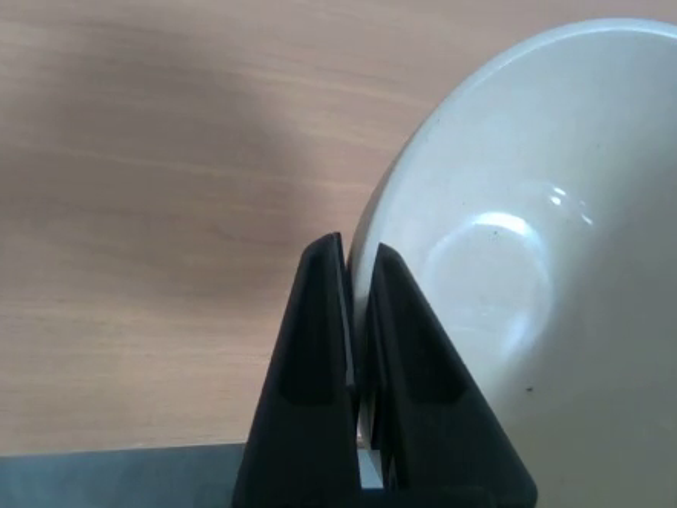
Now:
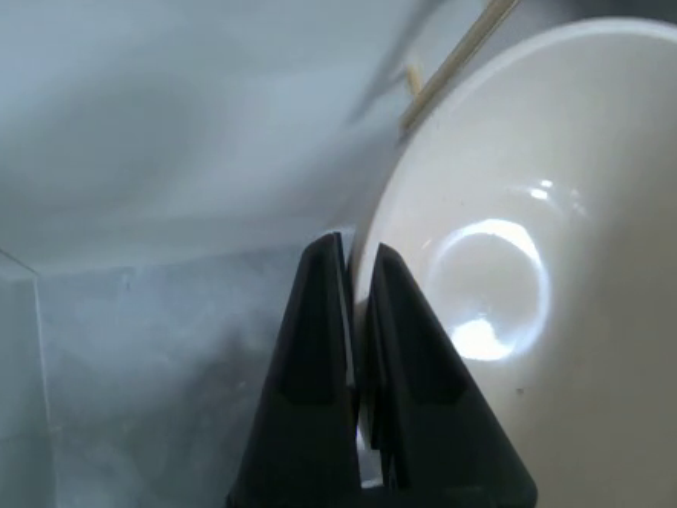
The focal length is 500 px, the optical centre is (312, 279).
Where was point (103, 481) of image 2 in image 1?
out of view
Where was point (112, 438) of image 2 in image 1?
out of view
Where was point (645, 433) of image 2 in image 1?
out of view
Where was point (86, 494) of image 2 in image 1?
out of view
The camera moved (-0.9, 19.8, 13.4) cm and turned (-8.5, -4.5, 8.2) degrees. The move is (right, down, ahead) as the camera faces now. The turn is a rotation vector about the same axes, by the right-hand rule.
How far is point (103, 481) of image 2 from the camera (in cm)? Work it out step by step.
In image 1: out of view, so can't triangulate
Estimated depth ≈ 75.8 cm
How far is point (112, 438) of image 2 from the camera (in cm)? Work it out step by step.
In image 1: out of view, so can't triangulate
Estimated depth ≈ 77.1 cm
